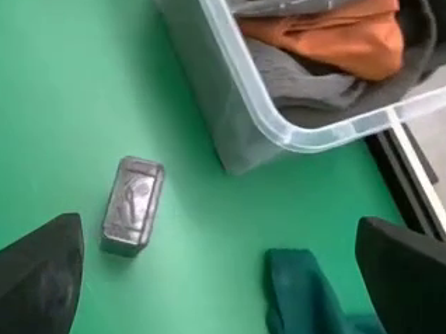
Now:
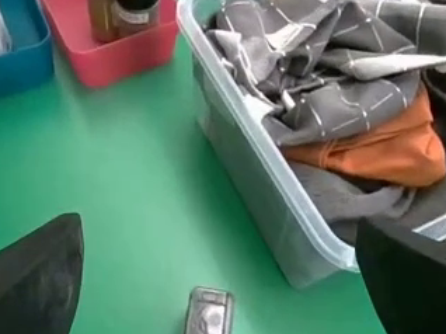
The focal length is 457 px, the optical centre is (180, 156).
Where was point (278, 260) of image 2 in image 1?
[217, 144]
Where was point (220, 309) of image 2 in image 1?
[149, 180]
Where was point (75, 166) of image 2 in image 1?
[10, 22]
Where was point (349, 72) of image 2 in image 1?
out of view
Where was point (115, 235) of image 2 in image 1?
[50, 101]
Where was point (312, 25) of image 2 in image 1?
out of view
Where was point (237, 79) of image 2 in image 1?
out of view
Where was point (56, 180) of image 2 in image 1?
out of view
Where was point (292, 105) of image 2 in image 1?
out of view
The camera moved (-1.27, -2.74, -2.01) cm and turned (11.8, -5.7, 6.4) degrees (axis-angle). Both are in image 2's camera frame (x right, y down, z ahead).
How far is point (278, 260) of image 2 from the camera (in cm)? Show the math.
In image 1: (217, 144)
Lens distortion: small
Without the rotation = (217, 144) rotated by (-11.8, 5.7, -6.4) degrees = (268, 233)
Parallax in y = 233 − 260 = -27 px
Pixels from centre = 233 − 156 = 77 px
Depth = (focal length × move down − pixels from centre × move ahead) / parallax = (457 × (-2.74) − 77 × (-2.01)) / (-27) = (-1252.18 − (-154.77)) / (-27) = -1097.41 / (-27) = 40.6 cm
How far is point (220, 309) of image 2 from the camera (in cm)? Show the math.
In image 1: (149, 180)
Lens distortion: small
Without the rotation = (149, 180) rotated by (-11.8, 5.7, -6.4) degrees = (203, 277)
Parallax in y = 277 − 309 = -32 px
Pixels from centre = 277 − 156 = 121 px
Depth = (focal length × move down − pixels from centre × move ahead) / parallax = (457 × (-2.74) − 121 × (-2.01)) / (-32) = (-1252.18 − (-243.21)) / (-32) = -1008.97 / (-32) = 31.5 cm
